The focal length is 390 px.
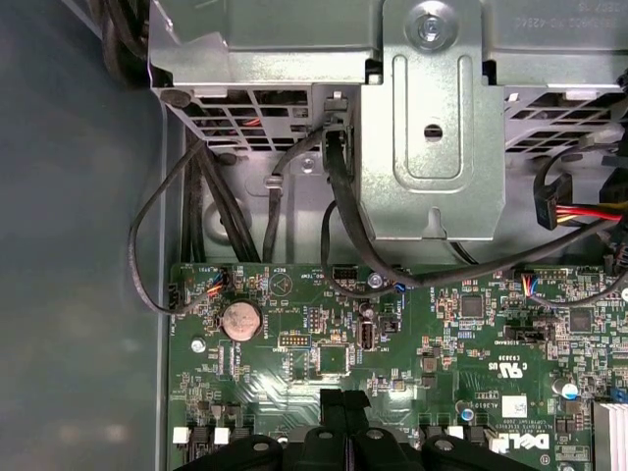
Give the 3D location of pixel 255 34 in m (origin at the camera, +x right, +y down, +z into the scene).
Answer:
(-0.020, -0.070, 0.132)

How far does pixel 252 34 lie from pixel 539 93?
0.338ft

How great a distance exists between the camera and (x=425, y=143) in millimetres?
128

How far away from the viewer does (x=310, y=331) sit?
20.8 cm

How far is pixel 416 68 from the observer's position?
130 millimetres

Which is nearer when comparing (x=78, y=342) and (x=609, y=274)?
(x=78, y=342)

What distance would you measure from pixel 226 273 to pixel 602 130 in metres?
0.190

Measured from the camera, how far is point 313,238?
0.736ft

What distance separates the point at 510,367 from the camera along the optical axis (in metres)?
0.205

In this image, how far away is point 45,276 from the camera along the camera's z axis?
0.117 meters

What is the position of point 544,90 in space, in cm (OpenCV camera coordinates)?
(8.1, -5.3, 13.5)

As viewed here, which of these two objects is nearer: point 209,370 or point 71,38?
point 71,38

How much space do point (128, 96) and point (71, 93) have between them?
0.133ft

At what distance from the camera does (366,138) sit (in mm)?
129

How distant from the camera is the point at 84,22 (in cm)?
13.6

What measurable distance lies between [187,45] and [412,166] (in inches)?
3.45

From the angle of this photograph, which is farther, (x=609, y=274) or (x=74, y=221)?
(x=609, y=274)
